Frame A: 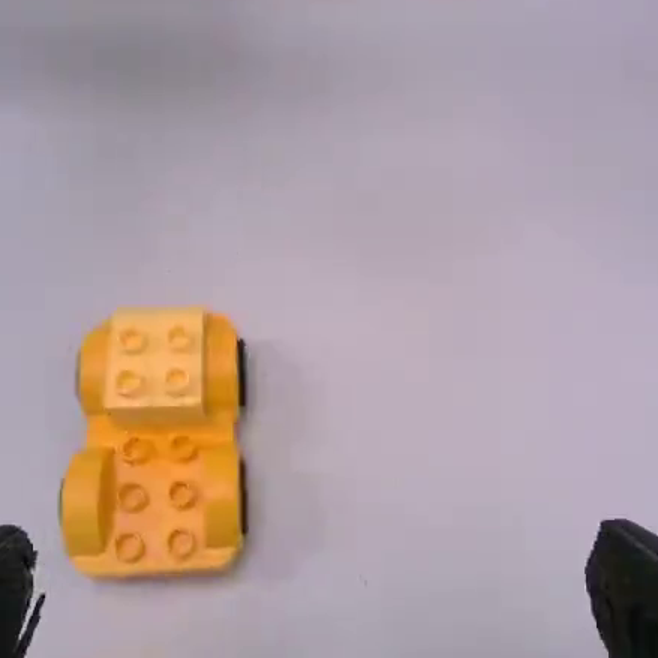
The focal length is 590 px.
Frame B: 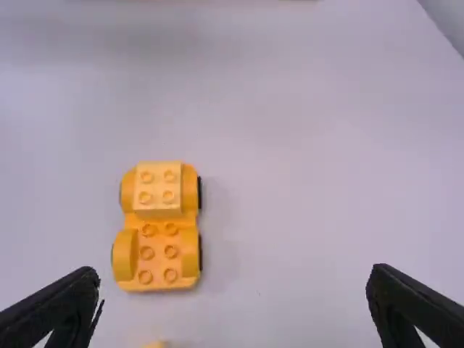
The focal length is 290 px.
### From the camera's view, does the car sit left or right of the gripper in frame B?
left

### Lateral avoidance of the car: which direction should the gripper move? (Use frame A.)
right

